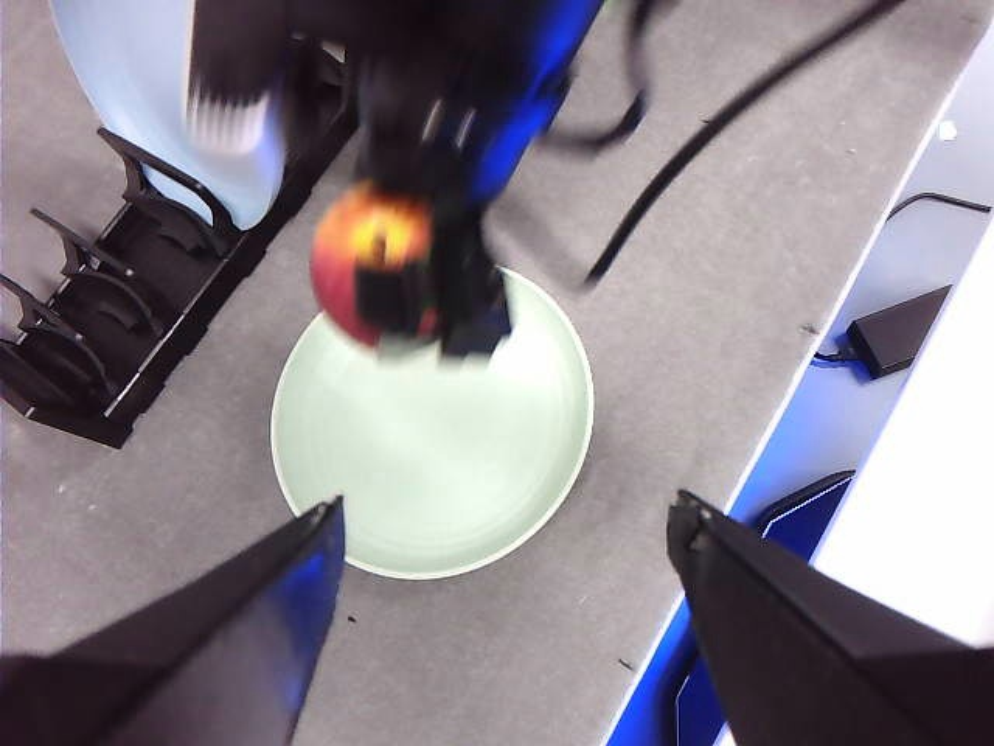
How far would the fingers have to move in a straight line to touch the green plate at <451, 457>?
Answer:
29.8 cm
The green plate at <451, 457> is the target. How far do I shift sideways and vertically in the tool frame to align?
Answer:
left 3.5 cm; down 12.6 cm
